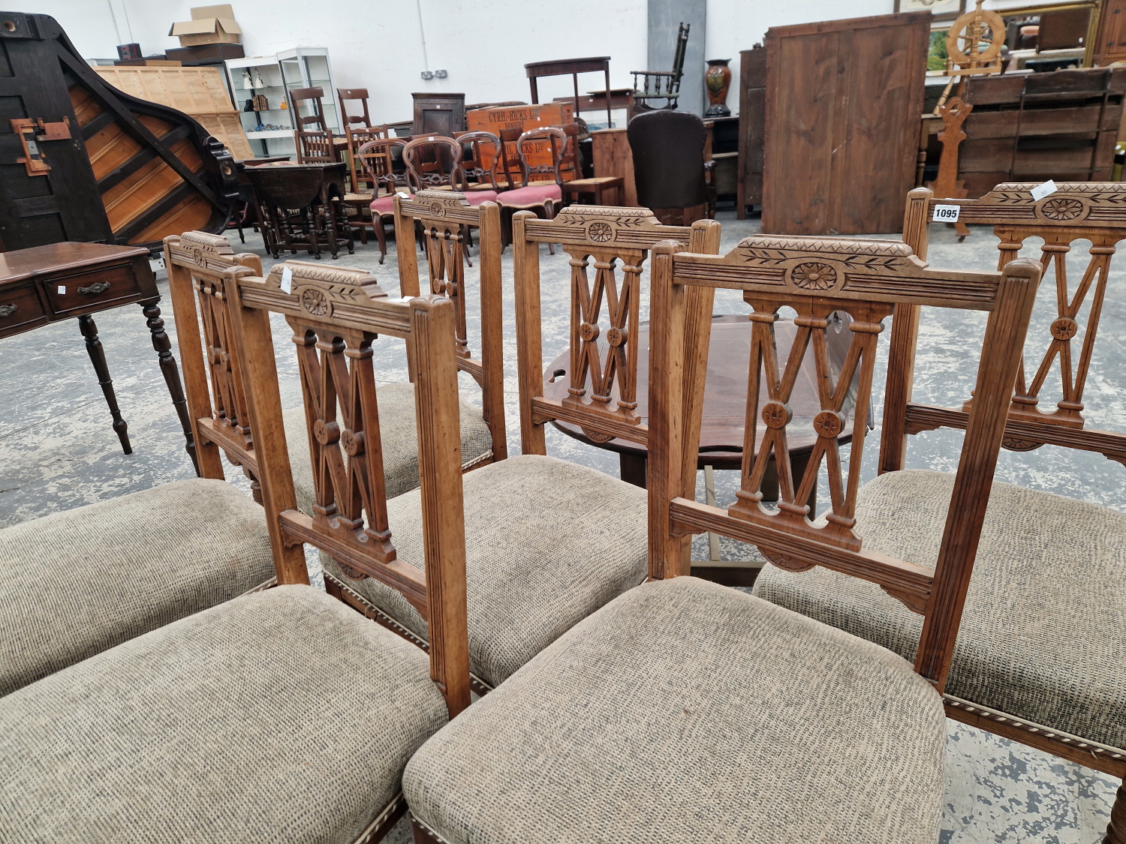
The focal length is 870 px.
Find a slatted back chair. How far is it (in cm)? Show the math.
Location: (355, 440)
Edge pixels: (301, 268), (463, 707)
Size in pixels = sqrt((463 - 301)**2 + (707 - 268)**2) = 468 px
True size ~ 60.8 cm
Distance from the camera = focal length * true size / size in pixels = 870 * 60.8 / 468 = 113.0 cm
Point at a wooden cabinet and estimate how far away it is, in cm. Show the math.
Location: (841, 123)
Edge pixels: (817, 233), (871, 17)
Size in pixels = sqrt((871 - 817)**2 + (233 - 17)**2) = 223 px
True size ~ 125.2 cm
Distance from the camera = focal length * true size / size in pixels = 870 * 125.2 / 223 = 488.4 cm
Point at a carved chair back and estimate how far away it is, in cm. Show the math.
Location: (814, 306)
Edge pixels: (733, 252), (946, 674)
Size in pixels = sqrt((946 - 733)**2 + (674 - 252)**2) = 473 px
True size ~ 59.2 cm
Distance from the camera = focal length * true size / size in pixels = 870 * 59.2 / 473 = 108.9 cm
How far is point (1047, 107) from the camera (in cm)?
502.1
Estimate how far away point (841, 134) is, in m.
4.897
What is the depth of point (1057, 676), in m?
1.059
